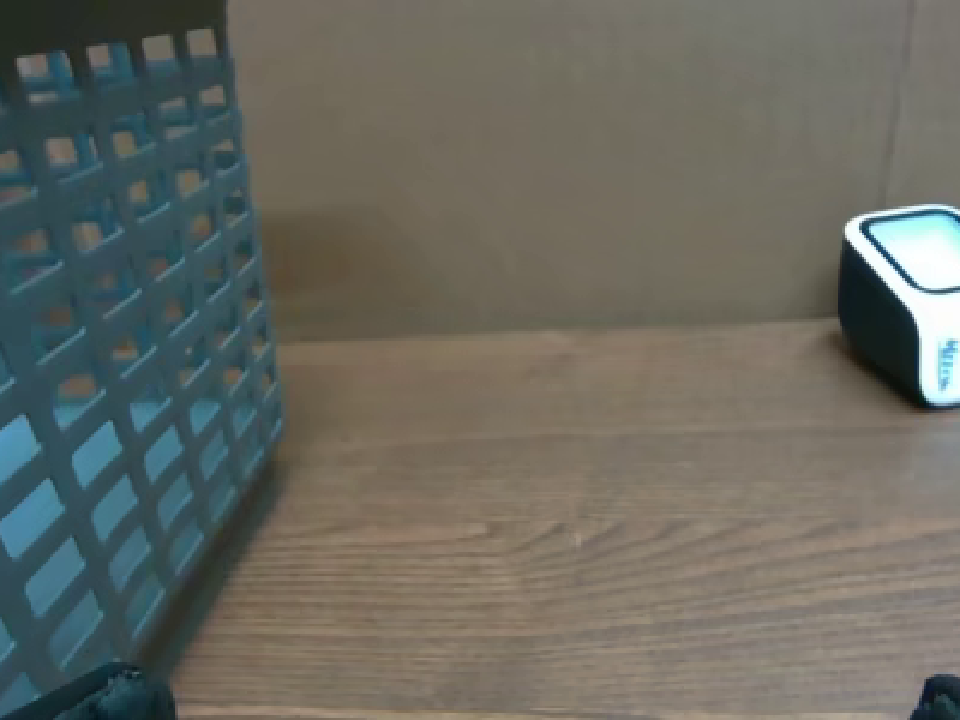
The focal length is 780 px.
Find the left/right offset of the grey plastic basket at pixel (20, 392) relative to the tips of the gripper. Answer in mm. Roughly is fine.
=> 149 mm left.
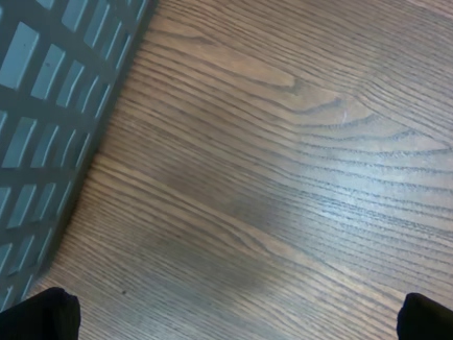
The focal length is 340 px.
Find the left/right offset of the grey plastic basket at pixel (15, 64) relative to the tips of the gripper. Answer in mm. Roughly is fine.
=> 89 mm left.
